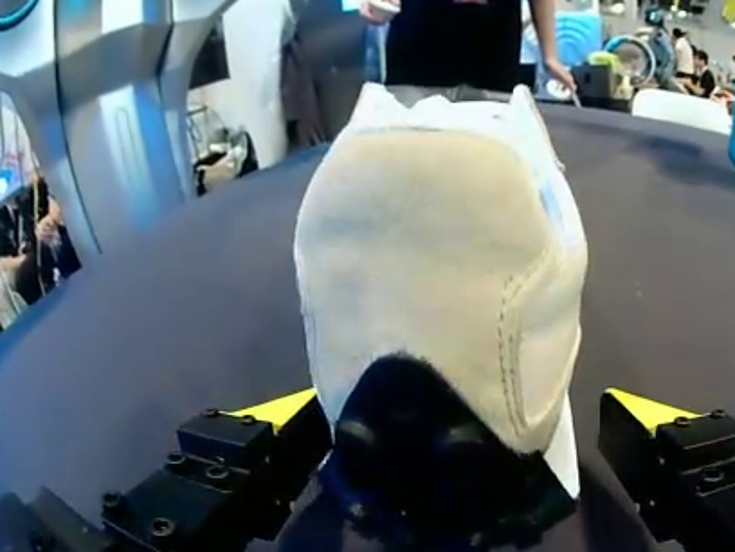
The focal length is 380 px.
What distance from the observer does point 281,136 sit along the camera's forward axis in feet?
10.487

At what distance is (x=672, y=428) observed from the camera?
5.9 cm

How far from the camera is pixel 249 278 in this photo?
0.274 meters

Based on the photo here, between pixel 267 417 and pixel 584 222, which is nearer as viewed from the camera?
pixel 267 417

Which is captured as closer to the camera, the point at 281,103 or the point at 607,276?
the point at 607,276

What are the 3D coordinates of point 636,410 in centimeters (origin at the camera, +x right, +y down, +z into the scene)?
(6.7, 3.7, 7.6)

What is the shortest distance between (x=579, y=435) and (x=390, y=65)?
1047mm

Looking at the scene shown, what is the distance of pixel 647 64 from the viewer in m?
2.089

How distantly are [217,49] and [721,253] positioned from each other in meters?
2.876

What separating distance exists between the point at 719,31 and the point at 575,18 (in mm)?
3561

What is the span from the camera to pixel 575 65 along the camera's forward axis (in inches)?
81.88

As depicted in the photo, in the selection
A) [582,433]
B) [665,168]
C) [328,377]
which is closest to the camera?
[328,377]

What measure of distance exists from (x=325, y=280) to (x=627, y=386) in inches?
5.56

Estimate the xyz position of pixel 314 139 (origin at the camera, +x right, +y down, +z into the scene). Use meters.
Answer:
(-0.490, -1.125, 3.058)

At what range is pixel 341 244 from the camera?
0.081 meters

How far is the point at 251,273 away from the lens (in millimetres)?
281

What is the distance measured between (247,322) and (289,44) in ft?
10.561

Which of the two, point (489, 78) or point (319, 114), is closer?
point (489, 78)

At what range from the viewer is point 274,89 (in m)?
2.912

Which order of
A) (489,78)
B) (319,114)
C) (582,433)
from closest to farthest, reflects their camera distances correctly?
(582,433) → (489,78) → (319,114)

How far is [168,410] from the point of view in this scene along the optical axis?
176mm

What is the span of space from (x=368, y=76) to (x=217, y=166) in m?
1.262

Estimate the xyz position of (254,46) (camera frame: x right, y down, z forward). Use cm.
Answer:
(-100.2, -174.3, 251.9)
